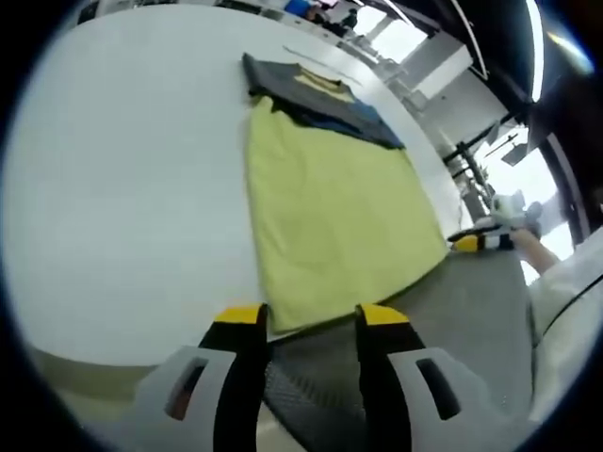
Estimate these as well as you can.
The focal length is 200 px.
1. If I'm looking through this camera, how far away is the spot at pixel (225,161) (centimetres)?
15.4 centimetres or so.
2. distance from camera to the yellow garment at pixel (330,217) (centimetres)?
18.8 centimetres, roughly.
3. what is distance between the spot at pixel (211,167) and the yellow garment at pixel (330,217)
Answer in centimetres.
Around 11.5 centimetres, point to point.
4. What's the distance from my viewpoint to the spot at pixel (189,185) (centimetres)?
12.9 centimetres or so.
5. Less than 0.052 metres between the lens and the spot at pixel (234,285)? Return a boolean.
False
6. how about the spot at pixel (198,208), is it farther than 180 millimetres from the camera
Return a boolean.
False
